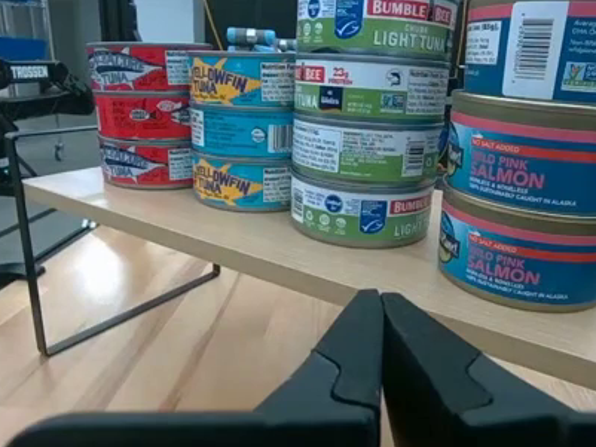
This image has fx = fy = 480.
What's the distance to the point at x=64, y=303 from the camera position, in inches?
The distance between the camera and the point at x=64, y=303 comes out to 19.3 in.
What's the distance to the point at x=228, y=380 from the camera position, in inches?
The distance between the camera and the point at x=228, y=380 comes out to 14.9 in.
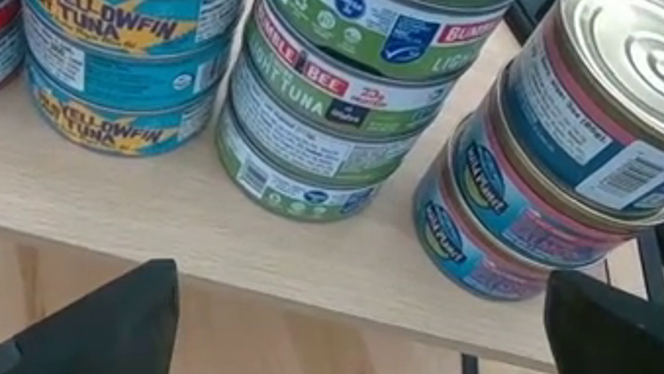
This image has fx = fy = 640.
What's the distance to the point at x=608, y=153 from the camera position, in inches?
The distance between the camera and the point at x=608, y=153 comes out to 8.2 in.
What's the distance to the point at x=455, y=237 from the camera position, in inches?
The distance between the camera and the point at x=455, y=237 comes out to 10.8 in.
